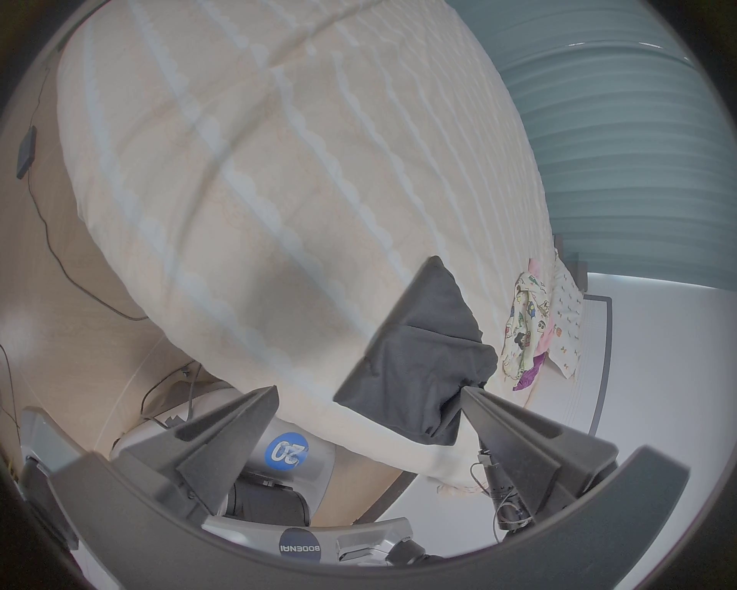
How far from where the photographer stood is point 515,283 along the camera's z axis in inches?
18.98

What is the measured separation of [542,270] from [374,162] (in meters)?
0.968

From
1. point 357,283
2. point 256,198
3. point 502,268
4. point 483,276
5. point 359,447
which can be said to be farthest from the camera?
point 502,268

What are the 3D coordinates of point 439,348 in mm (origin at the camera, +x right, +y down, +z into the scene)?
(94, 69, 246)

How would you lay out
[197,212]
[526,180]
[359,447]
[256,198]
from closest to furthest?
[197,212]
[256,198]
[359,447]
[526,180]

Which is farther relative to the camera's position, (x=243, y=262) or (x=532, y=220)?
(x=532, y=220)

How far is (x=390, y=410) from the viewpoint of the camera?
0.704ft

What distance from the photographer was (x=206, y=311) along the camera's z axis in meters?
0.120

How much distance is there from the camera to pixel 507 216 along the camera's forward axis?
0.419 metres

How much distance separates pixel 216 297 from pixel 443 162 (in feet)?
1.071

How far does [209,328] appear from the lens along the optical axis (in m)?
0.123

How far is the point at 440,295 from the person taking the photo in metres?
0.235

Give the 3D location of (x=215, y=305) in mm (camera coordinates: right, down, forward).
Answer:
(-110, 8, 124)

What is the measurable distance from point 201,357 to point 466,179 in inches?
16.68

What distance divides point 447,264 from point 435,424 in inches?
9.50

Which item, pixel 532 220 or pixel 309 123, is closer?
pixel 309 123

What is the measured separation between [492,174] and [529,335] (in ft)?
1.415

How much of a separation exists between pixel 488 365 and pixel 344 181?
417 millimetres

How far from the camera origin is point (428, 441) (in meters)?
0.290

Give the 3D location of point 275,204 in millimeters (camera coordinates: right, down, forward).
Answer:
(-72, -70, 139)

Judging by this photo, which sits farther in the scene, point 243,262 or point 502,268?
point 502,268

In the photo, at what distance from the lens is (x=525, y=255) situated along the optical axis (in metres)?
0.542

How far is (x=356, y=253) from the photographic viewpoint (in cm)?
18.8
